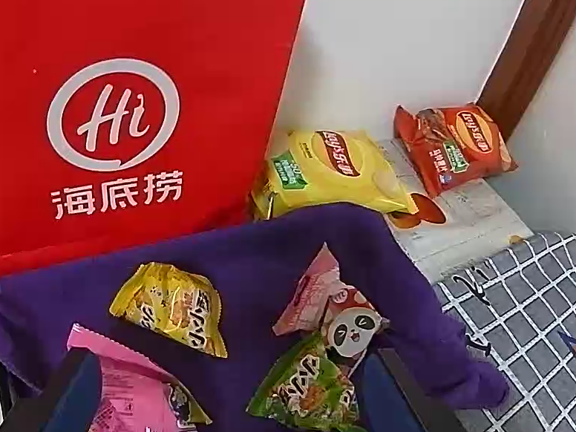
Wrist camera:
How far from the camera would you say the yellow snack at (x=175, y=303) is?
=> Approx. 0.317m.
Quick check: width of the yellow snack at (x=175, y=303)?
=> Approx. 0.047m.
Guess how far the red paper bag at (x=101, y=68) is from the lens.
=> Approx. 0.238m.
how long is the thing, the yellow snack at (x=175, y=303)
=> Approx. 0.075m.
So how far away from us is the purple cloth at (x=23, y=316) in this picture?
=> Approx. 0.313m.
